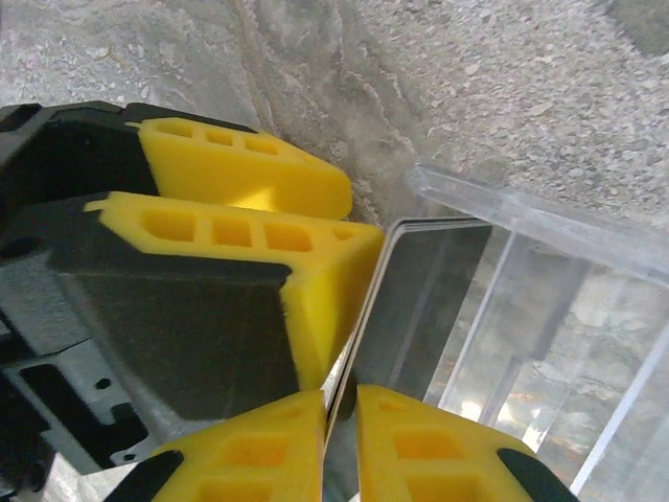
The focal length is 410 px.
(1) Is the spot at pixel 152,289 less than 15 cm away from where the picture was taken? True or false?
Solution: True
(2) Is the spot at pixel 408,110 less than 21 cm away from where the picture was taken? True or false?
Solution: True
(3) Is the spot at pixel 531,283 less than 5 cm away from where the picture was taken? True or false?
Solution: False
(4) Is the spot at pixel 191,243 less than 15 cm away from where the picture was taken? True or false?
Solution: True
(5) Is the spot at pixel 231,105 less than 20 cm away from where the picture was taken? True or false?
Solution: True
